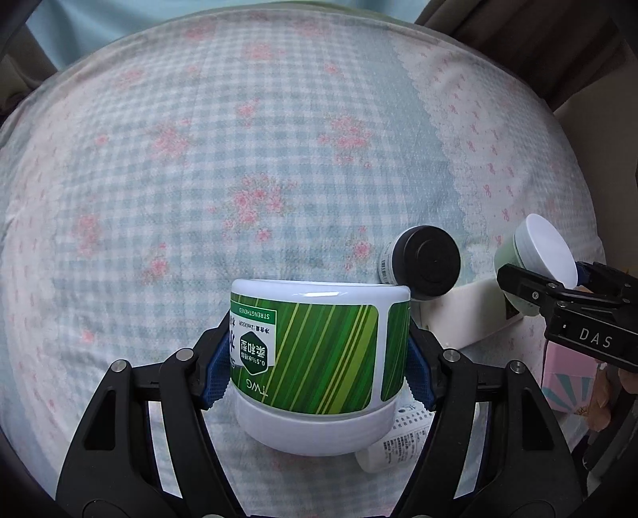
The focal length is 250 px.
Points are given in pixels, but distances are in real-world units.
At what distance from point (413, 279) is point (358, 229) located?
63 millimetres

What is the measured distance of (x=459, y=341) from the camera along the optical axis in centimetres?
17.6

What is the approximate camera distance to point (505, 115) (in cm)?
29.1

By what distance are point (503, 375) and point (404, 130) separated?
23.7 cm

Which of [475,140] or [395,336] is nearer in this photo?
[395,336]

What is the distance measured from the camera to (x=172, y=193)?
0.172 m

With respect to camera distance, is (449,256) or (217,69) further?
(217,69)

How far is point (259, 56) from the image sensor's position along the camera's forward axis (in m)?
0.220

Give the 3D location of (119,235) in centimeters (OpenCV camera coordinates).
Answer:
(-16.7, -0.7, 15.5)

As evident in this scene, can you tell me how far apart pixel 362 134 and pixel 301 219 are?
10.5 cm

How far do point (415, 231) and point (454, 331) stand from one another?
3.90 inches

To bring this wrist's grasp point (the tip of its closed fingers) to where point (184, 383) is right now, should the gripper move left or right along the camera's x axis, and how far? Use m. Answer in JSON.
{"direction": "left", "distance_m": 0.042}

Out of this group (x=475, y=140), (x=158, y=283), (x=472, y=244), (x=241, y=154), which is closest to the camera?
(x=158, y=283)

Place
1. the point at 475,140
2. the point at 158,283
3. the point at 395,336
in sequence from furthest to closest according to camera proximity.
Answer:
1. the point at 475,140
2. the point at 158,283
3. the point at 395,336

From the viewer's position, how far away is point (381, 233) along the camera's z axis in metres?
0.197

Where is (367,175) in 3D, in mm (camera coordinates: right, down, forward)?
(42, -60, 206)

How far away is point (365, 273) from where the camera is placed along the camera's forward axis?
188 mm

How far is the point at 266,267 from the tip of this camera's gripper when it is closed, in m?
0.060

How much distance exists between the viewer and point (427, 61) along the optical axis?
0.895ft

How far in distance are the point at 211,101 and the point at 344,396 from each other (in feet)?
0.840

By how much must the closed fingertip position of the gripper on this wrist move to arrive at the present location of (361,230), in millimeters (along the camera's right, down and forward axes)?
(34, -46, 64)

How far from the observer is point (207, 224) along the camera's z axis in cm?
17.2

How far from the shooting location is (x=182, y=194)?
0.568 feet

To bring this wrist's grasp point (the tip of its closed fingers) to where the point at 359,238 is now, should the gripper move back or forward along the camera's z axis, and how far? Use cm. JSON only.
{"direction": "forward", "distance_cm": 6.2}

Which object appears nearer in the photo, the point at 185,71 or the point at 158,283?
the point at 158,283

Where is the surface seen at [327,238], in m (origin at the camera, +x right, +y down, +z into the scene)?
(0.006, -0.004, 0.187)

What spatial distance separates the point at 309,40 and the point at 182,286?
321 millimetres
